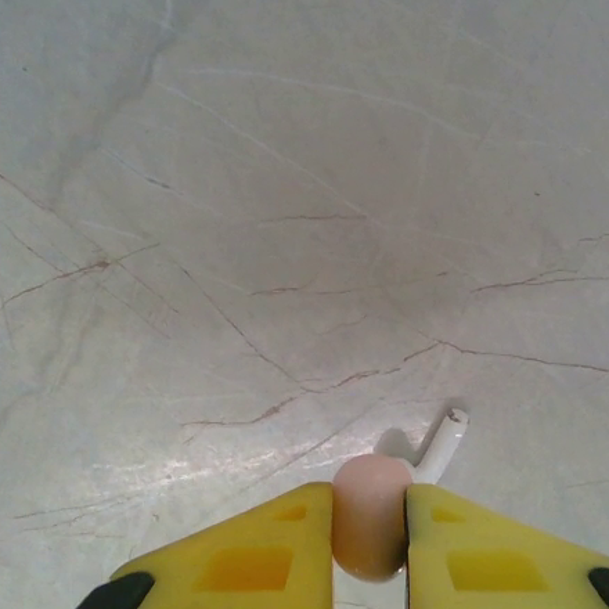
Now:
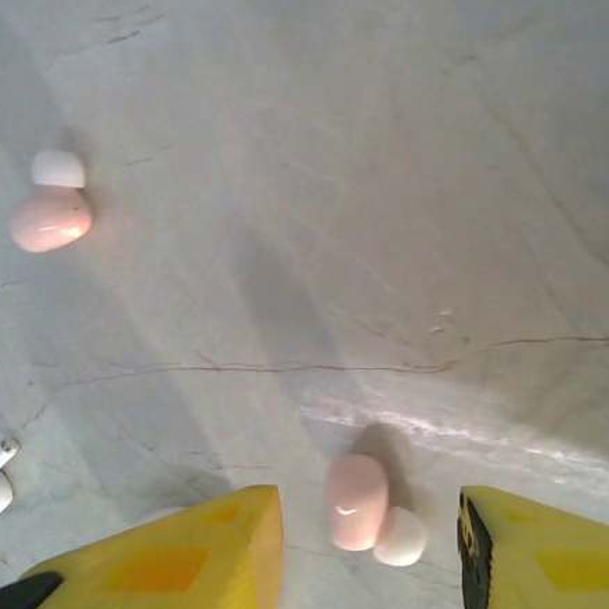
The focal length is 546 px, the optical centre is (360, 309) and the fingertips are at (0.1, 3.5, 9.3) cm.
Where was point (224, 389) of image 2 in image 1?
out of view
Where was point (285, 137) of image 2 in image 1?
out of view
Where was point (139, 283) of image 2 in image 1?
out of view
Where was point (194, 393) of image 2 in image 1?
out of view
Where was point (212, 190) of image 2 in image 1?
out of view
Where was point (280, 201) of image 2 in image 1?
out of view
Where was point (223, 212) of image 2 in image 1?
out of view
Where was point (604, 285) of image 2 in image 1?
[61, 230]
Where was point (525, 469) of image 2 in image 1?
[74, 395]
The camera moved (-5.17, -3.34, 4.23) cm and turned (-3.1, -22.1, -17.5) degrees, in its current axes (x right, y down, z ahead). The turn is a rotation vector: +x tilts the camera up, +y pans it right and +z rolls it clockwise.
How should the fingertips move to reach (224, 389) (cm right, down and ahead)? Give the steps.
Same point in image 1: out of view, so can't triangulate
Estimated depth ≈ 13.9 cm
Right of the camera = (x − centre x) × depth / focal length = (224 − 360) × 13.9 / 546 = -3.5 cm
Down from the camera = (y − centre y) × depth / focal length = (389 − 309) × 13.9 / 546 = 2.0 cm
From the fingertips = (right, down, depth) − fingertips = (-3.5, 2.0, 13.9) − (0.1, 3.5, 9.3) = (-3.6, -1.5, 4.6) cm
Between the fingers? no
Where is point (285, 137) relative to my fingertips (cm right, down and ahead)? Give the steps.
Same point in image 1: out of view, so can't triangulate
Estimated depth ≈ 11.3 cm
Right of the camera = (x − centre x) × depth / focal length = (285 − 360) × 11.3 / 546 = -1.6 cm
Down from the camera = (y − centre y) × depth / focal length = (137 − 309) × 11.3 / 546 = -3.6 cm
From the fingertips = (right, down, depth) − fingertips = (-1.6, -3.6, 11.3) − (0.1, 3.5, 9.3) = (-1.7, -7.1, 2.0) cm
Between the fingers? no
